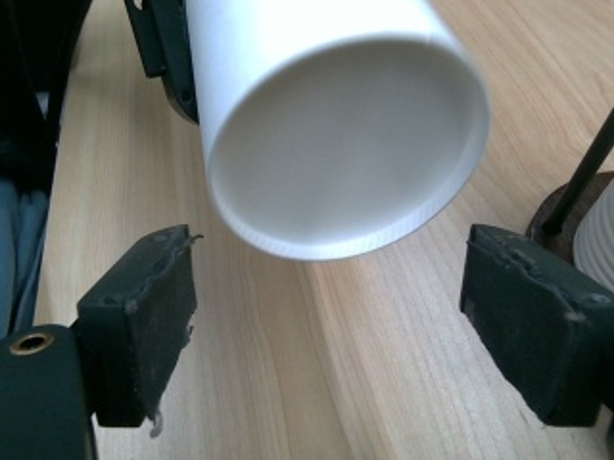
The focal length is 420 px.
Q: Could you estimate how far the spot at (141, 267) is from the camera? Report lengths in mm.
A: The depth is 74mm.
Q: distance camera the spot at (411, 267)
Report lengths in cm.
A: 20.4cm.
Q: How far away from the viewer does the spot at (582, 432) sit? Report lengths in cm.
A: Around 15.9cm.
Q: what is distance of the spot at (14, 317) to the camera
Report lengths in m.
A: It's about 0.203m away.
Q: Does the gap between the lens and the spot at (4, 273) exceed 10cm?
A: yes
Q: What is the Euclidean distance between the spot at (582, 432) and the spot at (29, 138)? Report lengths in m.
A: approx 0.374m
